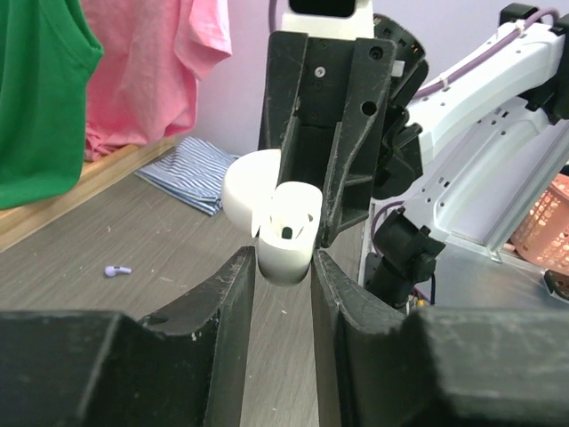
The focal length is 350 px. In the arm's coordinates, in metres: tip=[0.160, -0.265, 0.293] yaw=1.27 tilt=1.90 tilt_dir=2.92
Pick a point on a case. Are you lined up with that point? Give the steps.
Case: at (286, 241)
Spot straight below the gripper: (279, 254)
Offset right in the picture ~ -0.001 m
Offset up in the picture ~ -0.019 m (measured parallel to the ground, though from here the point appears above the landing spot)
Picture right, in the arm's axes = (cos(yaw), sin(yaw)) = (cos(1.27), sin(1.27)) = (0.296, 0.955)
Picture up, in the arm's axes = (-sin(yaw), cos(yaw)) = (-0.955, 0.296)
Move = offset right * picture right + offset up * picture up = -0.001 * (0.296, 0.955) + (-0.019) * (-0.955, 0.296) = (0.018, -0.007) m
New position = tip + move = (0.160, -0.265) + (0.018, -0.007) = (0.178, -0.272) m
Length of the move = sqrt(0.018**2 + (-0.007)**2) = 0.019 m
Lined up (within 0.02 m)? 0.019 < 0.02, so yes
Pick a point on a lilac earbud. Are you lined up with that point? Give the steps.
Lilac earbud: at (116, 269)
Spot straight below the gripper: (279, 254)
Offset right in the picture ~ -0.171 m
Offset up in the picture ~ 0.238 m (measured parallel to the ground, though from here the point appears below the landing spot)
Picture right, in the arm's axes = (cos(yaw), sin(yaw)) = (cos(1.27), sin(1.27)) = (0.296, 0.955)
Picture up, in the arm's axes = (-sin(yaw), cos(yaw)) = (-0.955, 0.296)
Move = offset right * picture right + offset up * picture up = -0.171 * (0.296, 0.955) + 0.238 * (-0.955, 0.296) = (-0.278, -0.093) m
New position = tip + move = (0.160, -0.265) + (-0.278, -0.093) = (-0.118, -0.358) m
Length of the move = sqrt((-0.278)**2 + (-0.093)**2) = 0.293 m
Lined up (within 0.02 m)? 0.293 >= 0.02, so no
